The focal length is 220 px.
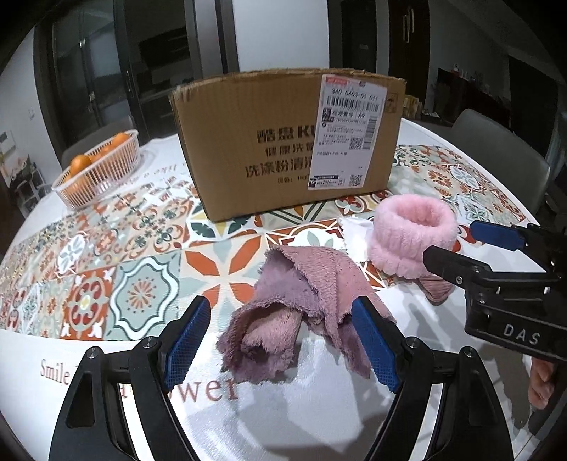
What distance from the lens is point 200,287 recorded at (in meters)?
0.186

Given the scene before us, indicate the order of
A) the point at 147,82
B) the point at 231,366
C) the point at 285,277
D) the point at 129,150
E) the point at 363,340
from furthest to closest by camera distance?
the point at 147,82 > the point at 129,150 > the point at 285,277 > the point at 231,366 > the point at 363,340

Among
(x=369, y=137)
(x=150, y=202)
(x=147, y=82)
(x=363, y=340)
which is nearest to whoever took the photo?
(x=363, y=340)

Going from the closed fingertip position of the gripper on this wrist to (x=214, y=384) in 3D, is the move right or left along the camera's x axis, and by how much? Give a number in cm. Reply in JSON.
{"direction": "left", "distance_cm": 4.7}

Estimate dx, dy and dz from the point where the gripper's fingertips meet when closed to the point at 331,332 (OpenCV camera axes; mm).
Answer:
(34, 26, 2)

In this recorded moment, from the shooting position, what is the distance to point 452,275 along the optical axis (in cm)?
9.9

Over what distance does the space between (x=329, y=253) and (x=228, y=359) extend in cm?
11.5

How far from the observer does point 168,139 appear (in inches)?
20.27

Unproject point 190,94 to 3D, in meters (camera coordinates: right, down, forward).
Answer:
(-0.073, -0.119, 0.136)

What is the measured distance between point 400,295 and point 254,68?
143.0 centimetres

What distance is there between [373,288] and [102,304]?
277 mm

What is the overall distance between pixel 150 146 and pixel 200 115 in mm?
495

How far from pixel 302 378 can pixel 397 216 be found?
139 mm

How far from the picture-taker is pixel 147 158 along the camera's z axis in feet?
1.435

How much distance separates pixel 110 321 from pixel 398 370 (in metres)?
0.238

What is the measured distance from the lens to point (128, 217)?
27.2 cm

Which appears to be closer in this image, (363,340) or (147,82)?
(363,340)

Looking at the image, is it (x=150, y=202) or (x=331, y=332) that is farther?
(x=150, y=202)

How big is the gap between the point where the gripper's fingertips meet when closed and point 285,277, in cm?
2.9

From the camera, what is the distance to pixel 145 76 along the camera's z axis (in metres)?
2.168

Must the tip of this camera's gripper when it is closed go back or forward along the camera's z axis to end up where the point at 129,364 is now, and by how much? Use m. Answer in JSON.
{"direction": "back", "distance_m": 0.074}

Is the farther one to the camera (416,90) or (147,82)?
(147,82)

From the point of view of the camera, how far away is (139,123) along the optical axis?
1.146m

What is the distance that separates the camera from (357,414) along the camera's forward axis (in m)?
0.106

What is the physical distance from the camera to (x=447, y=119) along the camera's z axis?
1906 mm

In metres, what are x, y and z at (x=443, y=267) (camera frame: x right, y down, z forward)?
(0.102, 0.016, 0.109)

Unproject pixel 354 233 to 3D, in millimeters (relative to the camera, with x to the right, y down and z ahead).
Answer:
(74, -8, 210)
